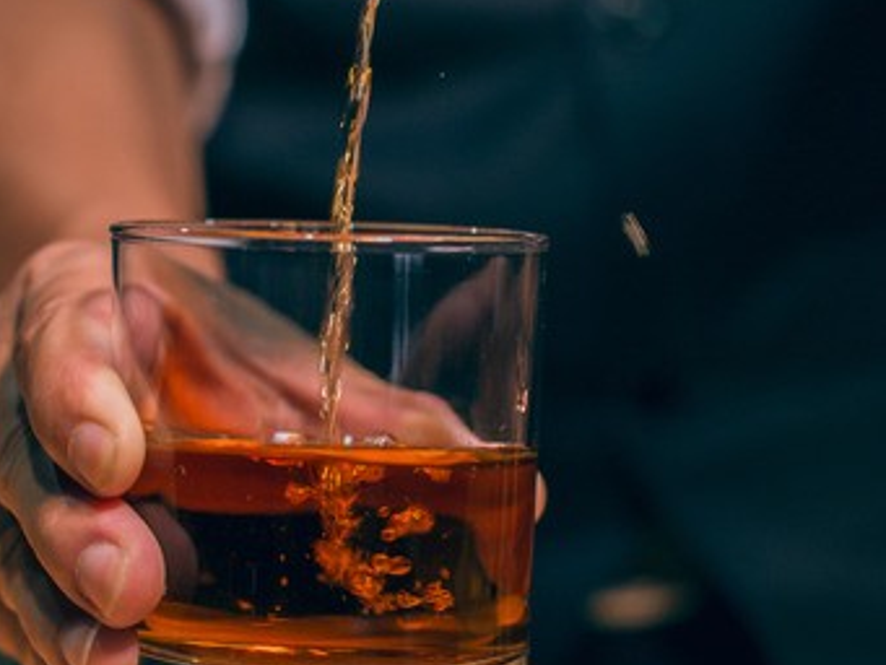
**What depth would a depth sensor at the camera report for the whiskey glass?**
approx. 487 millimeters

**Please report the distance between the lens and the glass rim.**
approx. 490 millimeters

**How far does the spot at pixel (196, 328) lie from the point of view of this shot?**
approx. 499 millimeters

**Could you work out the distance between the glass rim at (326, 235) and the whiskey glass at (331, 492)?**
approx. 47 millimeters

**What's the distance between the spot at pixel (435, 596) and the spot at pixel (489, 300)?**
approx. 56 millimeters

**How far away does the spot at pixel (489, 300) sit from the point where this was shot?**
approx. 501 millimeters

